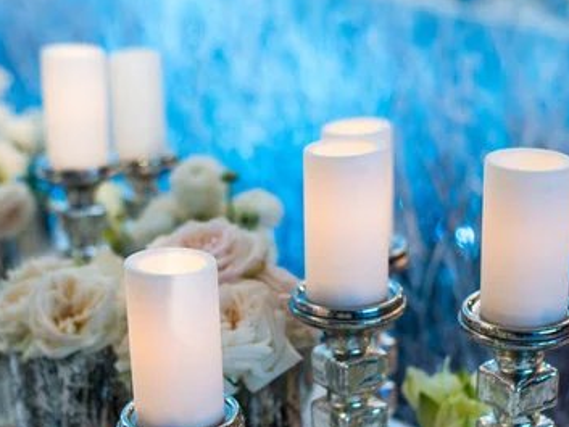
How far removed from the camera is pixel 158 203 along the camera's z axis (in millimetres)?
1218

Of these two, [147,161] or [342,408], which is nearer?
[342,408]

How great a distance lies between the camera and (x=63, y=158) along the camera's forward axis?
1.35m

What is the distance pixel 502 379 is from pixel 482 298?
6 cm

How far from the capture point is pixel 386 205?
38.0 inches

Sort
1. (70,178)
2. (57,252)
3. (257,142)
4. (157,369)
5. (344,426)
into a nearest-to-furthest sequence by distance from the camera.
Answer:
(157,369) < (344,426) < (70,178) < (57,252) < (257,142)

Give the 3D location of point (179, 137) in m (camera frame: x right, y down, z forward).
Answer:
(-0.24, -0.17, 2.59)

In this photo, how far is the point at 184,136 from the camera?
8.41 ft

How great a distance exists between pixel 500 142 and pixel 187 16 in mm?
1498

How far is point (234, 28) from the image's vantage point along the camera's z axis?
2.74 metres

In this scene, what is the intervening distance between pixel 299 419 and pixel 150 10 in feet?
8.15

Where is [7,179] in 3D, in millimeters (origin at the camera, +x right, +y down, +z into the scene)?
(-378, -46, 1564)

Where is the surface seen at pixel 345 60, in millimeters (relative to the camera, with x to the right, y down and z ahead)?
(123, -309, 2349)

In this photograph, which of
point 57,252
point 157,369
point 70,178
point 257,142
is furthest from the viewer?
point 257,142

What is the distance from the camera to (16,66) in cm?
346

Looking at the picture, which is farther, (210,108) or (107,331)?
(210,108)

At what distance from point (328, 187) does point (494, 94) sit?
119 cm

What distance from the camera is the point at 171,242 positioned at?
104 centimetres

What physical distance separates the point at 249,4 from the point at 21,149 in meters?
1.42

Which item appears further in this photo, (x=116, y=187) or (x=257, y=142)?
(x=257, y=142)

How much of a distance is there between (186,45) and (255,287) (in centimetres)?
199

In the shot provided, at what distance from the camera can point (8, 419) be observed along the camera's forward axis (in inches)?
46.7

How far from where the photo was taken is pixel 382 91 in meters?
2.12
